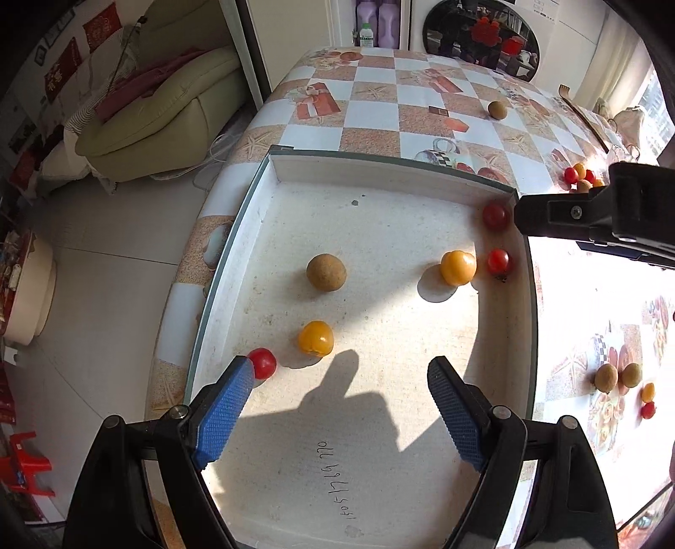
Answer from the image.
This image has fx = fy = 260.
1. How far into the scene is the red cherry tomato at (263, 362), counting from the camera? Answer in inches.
6.0 in
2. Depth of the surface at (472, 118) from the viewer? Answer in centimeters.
25.2 cm
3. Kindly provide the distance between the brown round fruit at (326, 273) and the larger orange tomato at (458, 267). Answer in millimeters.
86 mm
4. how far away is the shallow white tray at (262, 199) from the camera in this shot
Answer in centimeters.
19.8 cm
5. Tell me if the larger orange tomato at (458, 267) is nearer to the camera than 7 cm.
no
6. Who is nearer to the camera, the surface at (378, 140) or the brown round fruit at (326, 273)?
the brown round fruit at (326, 273)
